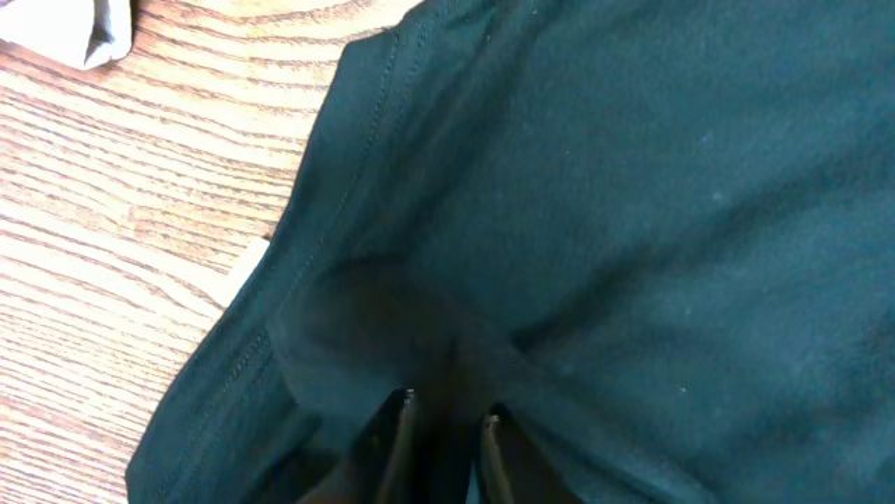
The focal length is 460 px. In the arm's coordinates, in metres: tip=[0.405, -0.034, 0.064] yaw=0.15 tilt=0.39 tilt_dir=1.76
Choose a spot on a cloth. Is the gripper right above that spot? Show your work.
Cloth: pixel (610, 160)
Where the gripper would land: (449, 339)
Offset right in the image ≈ 0.054 m
Offset up in the image ≈ 0.063 m
Image right, in the arm's axes = (cos(yaw), sin(yaw)) = (cos(0.15), sin(0.15)) = (0.989, 0.149)
Image up, in the arm's axes = (-sin(yaw), cos(yaw)) = (-0.149, 0.989)
Move = offset right × image right + offset up × image up = 0.054 × (0.989, 0.149) + 0.063 × (-0.149, 0.989) = (0.044, 0.070) m
Goal = tip + move = (0.405, -0.034) + (0.044, 0.070) = (0.449, 0.036) m
Length of the move = √(0.044² + 0.070²) = 0.083 m
Lined up (within 0.02 m)? 0.083 ≥ 0.02, so no
